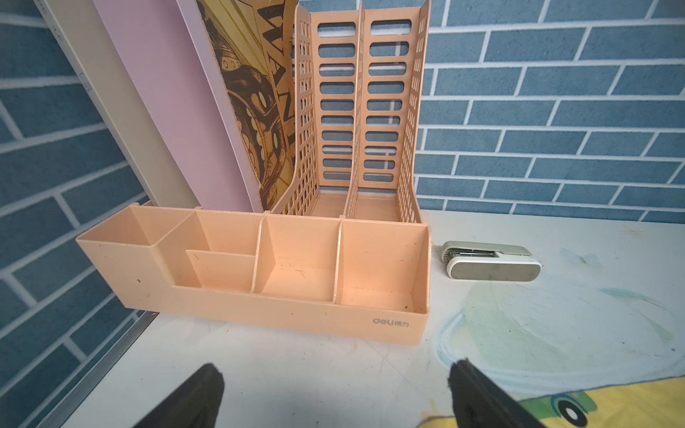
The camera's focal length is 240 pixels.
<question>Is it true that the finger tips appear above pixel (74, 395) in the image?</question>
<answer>Yes.</answer>
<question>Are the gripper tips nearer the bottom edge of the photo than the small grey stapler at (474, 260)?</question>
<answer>Yes.</answer>
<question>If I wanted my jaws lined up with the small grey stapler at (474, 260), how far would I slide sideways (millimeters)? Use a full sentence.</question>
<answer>Laterally, the small grey stapler at (474, 260) lies away from the gripper tips by 171 millimeters right.</answer>
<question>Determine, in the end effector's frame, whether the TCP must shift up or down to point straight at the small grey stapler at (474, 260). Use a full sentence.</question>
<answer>In the gripper's frame, the vertical direction toward the small grey stapler at (474, 260) is down.</answer>
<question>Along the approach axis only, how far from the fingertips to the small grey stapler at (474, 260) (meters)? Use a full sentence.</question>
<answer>The along-axis distance from the fingertips to the small grey stapler at (474, 260) works out to 0.18 meters.</answer>
